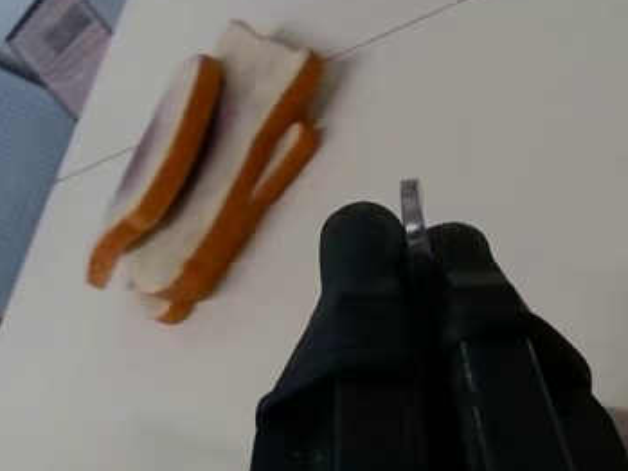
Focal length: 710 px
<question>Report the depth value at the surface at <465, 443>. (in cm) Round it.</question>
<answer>6cm.</answer>
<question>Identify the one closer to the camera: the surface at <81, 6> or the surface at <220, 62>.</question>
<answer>That's the surface at <220, 62>.</answer>
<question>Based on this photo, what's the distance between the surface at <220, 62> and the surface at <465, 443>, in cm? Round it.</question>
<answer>The distance is about 34cm.</answer>
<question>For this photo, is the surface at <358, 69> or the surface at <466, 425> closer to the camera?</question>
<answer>Should be the surface at <466, 425>.</answer>
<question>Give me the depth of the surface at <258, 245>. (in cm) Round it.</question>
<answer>Roughly 33cm.</answer>
